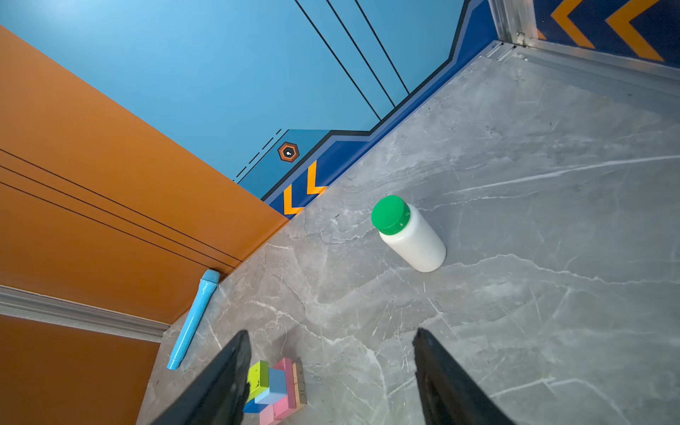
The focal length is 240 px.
Query: Suppose someone pokes the light-blue toy microphone so it slides right in the picture; does it go away from the centre or toward the centre of the frame?
a) toward the centre
b) away from the centre
Result: a
Query: Would a person facing the camera see the green cap at (390, 216) to the left of the light-blue toy microphone?
a) yes
b) no
Result: a
